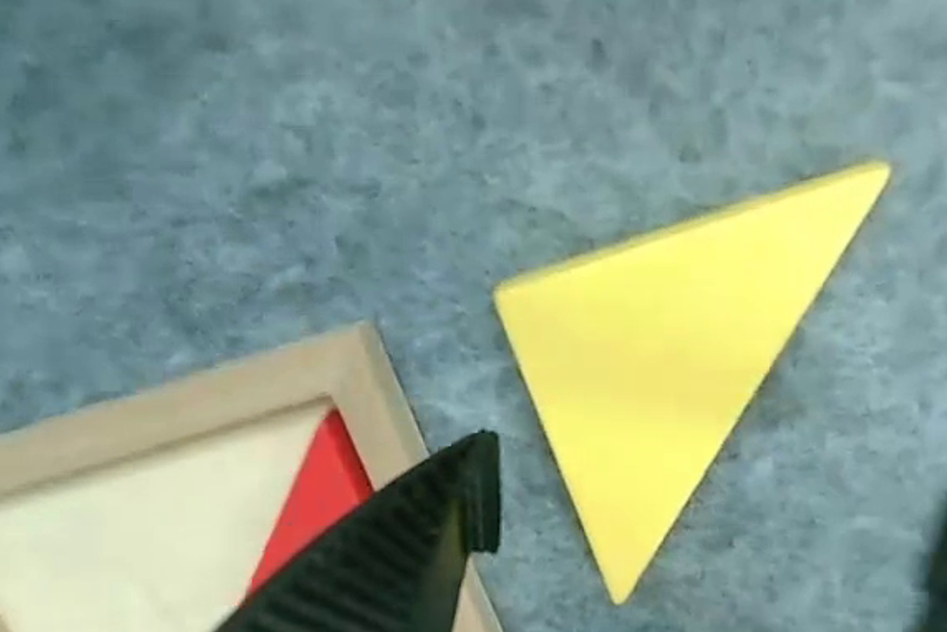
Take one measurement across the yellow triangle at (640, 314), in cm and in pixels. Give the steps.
Actual span ≈ 4.2 cm
Edges: (560, 264), (759, 388)
Apparent span = √((759 − 560)² + (388 − 264)²) = 234 px
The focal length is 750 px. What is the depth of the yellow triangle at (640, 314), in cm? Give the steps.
Distance = focal length × actual span / apparent span = 750 × 4.2 / 234 = 13.5 cm
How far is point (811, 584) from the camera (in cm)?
15.3
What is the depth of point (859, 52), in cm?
12.2
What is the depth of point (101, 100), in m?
0.14
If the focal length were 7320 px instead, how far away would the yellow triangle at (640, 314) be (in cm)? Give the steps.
Distance = focal length × actual span / apparent span = 7320 × 4.2 / 234 = 131.4 cm
